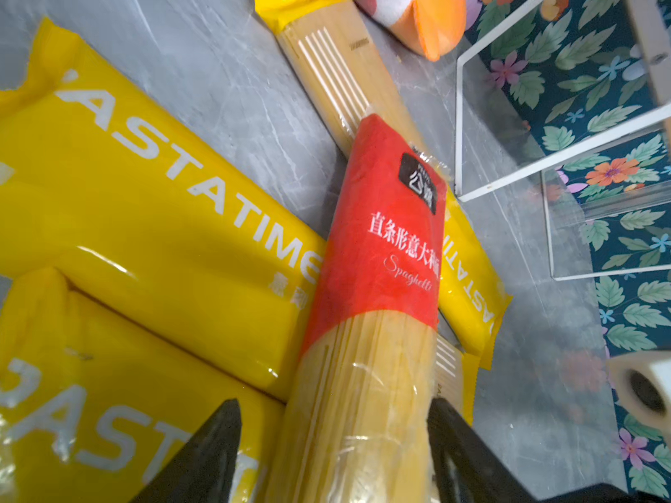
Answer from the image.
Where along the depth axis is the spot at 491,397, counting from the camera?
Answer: 27.1 cm
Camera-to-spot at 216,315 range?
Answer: 11.1 cm
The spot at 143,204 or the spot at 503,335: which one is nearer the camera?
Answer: The spot at 143,204
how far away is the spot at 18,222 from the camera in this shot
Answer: 8.3 cm
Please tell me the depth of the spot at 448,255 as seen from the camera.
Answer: 22.3 cm
